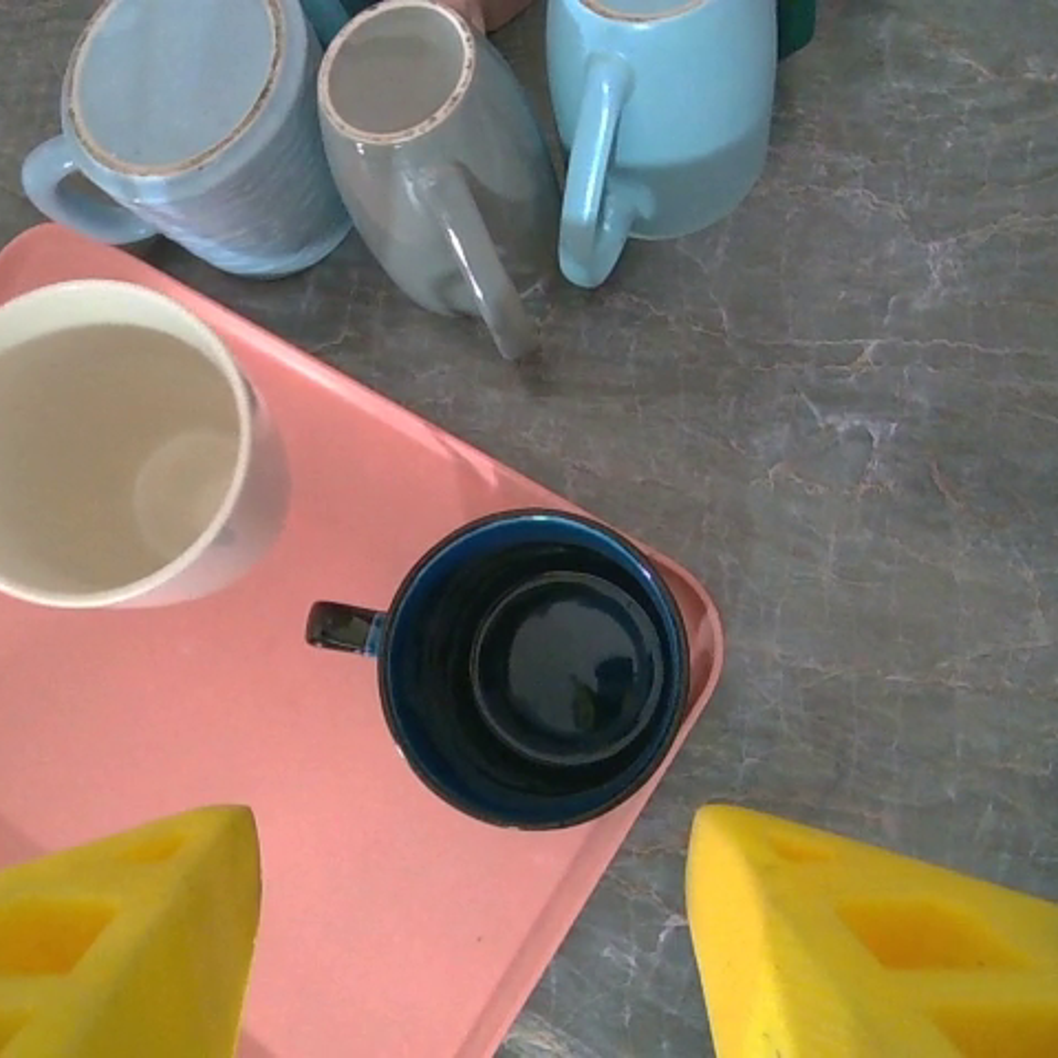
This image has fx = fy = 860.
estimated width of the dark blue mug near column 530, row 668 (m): 0.088
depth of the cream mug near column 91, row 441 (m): 0.257
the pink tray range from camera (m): 0.376
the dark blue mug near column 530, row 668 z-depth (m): 0.320
